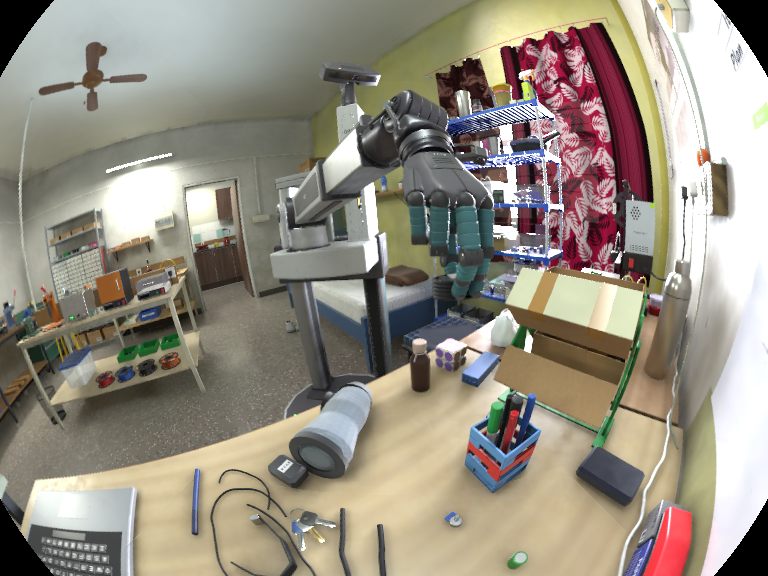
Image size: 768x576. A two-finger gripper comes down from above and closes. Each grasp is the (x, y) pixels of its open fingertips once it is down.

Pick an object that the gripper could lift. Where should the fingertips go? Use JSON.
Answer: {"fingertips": [[504, 553], [525, 571]]}

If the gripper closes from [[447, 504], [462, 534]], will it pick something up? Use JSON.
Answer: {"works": true}

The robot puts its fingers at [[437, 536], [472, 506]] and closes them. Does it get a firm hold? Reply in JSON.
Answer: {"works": true}

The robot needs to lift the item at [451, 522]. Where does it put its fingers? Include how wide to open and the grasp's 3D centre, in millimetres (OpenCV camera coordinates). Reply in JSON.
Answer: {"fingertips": [[438, 505], [470, 535]], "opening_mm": 65, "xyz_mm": [89, 295, 235]}

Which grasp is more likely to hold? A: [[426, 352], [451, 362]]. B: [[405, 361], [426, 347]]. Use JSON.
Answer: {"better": "B", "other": "finger_hits_object"}

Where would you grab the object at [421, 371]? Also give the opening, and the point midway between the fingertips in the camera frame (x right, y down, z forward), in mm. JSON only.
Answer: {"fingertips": [[407, 356], [431, 355]], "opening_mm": 47, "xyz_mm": [70, 135, 505]}

